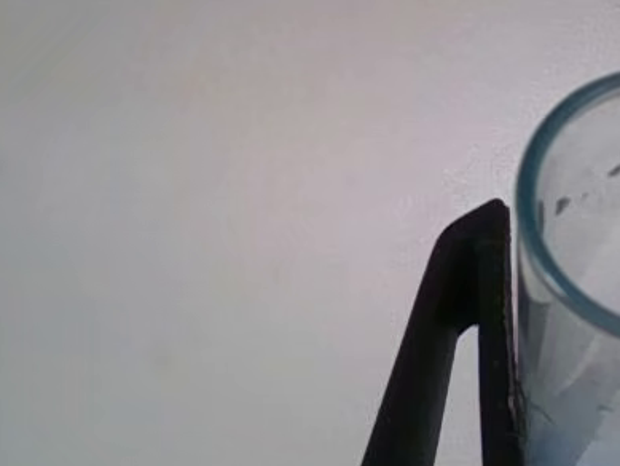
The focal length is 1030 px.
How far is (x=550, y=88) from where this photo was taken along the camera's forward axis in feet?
0.90

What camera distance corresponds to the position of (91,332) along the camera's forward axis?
0.39 m

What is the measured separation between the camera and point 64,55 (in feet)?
1.29

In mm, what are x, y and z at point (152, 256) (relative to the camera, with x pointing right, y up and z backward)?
(-52, -8, -370)

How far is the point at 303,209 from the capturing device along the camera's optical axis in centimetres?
32.9

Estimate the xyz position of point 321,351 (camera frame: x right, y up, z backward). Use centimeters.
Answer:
(0.5, -3.7, -32.6)

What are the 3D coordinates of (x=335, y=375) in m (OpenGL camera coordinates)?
(0.009, -0.044, -0.322)

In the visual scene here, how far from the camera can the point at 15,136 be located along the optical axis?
0.41 m

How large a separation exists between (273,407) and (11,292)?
0.427 ft

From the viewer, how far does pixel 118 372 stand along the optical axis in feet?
1.25

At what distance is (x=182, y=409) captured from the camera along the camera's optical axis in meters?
0.36

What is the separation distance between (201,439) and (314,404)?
5.1cm

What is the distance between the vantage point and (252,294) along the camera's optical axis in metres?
0.34

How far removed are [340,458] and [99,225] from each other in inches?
4.98

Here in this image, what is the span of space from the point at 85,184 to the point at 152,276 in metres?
0.04

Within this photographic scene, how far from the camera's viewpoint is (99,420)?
389 millimetres
